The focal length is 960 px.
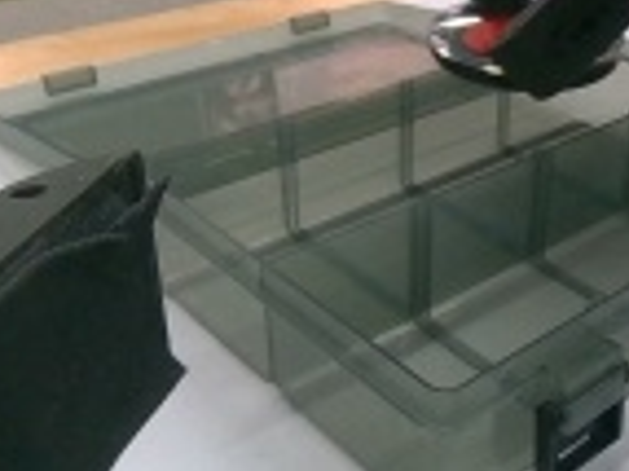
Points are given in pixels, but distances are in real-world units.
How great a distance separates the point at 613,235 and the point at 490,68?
8.1 centimetres

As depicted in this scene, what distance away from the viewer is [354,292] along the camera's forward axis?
0.260 m

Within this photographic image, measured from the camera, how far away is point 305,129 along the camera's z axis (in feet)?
1.029

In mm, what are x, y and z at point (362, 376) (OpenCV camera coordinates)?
(11, 29, 204)

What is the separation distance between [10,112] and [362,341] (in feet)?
0.798

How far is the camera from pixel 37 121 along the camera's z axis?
1.298 ft

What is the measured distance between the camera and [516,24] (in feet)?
0.830

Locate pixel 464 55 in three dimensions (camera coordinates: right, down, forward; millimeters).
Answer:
(44, -53, 276)

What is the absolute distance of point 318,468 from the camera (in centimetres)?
23.5

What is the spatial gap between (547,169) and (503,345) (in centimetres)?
5.8

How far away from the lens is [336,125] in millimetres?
319

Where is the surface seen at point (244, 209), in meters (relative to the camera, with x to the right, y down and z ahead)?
(-0.020, -0.009, 0.312)

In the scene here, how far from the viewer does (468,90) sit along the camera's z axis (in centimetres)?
34.7

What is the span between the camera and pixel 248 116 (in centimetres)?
39.7

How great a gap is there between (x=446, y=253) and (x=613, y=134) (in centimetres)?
7.4

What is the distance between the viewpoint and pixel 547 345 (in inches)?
8.03

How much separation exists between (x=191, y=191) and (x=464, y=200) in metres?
0.083
